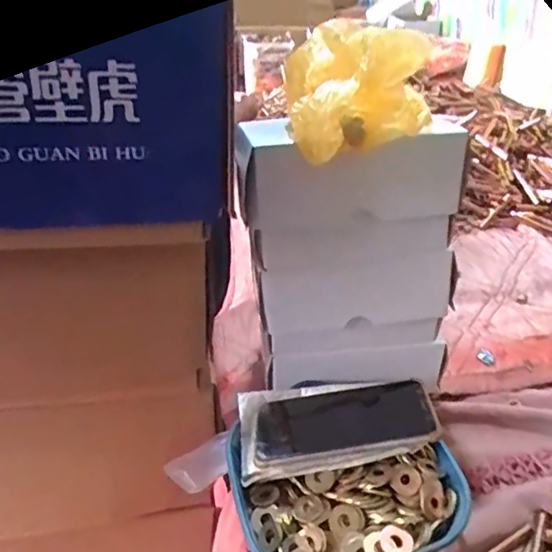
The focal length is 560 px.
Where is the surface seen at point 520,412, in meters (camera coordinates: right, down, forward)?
(0.266, 0.149, 0.606)

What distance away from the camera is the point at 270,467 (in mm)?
471

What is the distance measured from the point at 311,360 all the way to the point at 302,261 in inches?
4.86

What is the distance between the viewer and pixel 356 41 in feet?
1.42

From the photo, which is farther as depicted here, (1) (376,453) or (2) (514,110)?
(2) (514,110)

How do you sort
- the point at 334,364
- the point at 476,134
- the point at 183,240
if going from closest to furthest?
the point at 183,240
the point at 334,364
the point at 476,134

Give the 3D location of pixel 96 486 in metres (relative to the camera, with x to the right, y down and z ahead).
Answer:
(-0.177, 0.208, 0.549)

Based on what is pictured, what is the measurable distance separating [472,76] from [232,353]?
1.53 metres

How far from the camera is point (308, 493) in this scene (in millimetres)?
470

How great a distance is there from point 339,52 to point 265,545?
401 mm

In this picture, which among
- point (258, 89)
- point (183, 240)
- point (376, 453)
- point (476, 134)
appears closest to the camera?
point (183, 240)

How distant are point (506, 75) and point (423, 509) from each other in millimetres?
1664

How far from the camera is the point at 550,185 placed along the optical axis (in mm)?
1048

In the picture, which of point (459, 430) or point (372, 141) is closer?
point (372, 141)

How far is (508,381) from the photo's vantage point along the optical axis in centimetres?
65.3

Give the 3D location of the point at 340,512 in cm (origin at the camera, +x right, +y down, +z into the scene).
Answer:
(5.2, 19.1, 44.9)

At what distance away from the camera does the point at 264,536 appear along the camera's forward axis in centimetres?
44.5

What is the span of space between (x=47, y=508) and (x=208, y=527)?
18.7 centimetres

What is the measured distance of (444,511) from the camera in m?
0.45

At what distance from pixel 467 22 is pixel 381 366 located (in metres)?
1.71

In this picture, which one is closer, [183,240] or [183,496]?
[183,240]

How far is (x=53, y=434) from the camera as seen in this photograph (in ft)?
1.70

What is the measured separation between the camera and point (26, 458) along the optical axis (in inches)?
20.55
